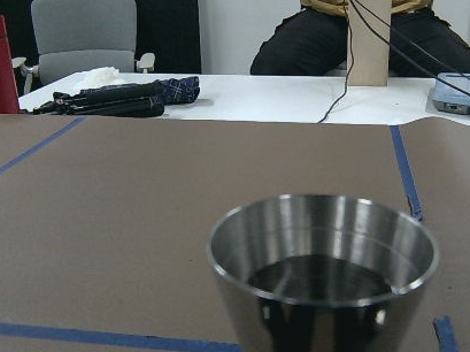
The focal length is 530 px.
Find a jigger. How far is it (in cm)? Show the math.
Position in the image: (298, 301)
Edge pixels: (224, 300), (418, 300)
Apparent span = 418 − 224 = 194 px
Physical span ≈ 7.0 cm
Depth = focal length × physical span ÷ apparent span = 530 × 7.0 ÷ 194 = 19.1 cm
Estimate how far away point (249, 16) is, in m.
2.512
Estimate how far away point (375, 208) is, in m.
0.240
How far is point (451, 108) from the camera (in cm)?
103.2
